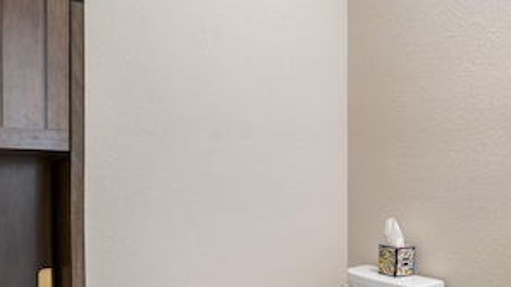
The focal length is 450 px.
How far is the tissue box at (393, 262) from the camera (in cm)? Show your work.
Edges: (377, 260), (415, 260)
Actual size ≈ 16.9 cm
Size in pixels = 415 - 377 = 38 px
Depth = focal length × actual size / size in pixels = 450 × 16.9 / 38 = 200.1 cm
